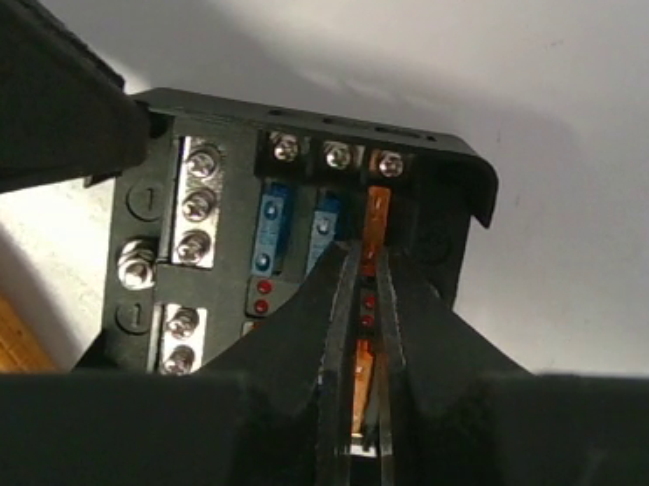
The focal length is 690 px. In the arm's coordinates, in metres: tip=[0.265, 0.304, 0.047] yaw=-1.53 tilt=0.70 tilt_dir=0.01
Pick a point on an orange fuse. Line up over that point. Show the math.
Orange fuse: pixel (376, 215)
Where the gripper would land: (354, 242)
Error right in the image ≈ 0.005 m
Error up in the image ≈ 0.007 m
Image right, in the arm's axes = (cos(yaw), sin(yaw)) = (cos(-1.53), sin(-1.53)) = (0.041, -0.999)
Image up, in the arm's axes = (-sin(yaw), cos(yaw)) = (0.999, 0.041)
Move = error right * image right + error up * image up = 0.005 * (0.041, -0.999) + 0.007 * (0.999, 0.041) = (0.007, -0.005) m
Goal = tip + move = (0.265, 0.304) + (0.007, -0.005) = (0.272, 0.299) m
Length of the move = sqrt(0.007^2 + (-0.005)^2) = 0.009 m
Already lined up (within 0.02 m)? 0.009 < 0.02, so yes
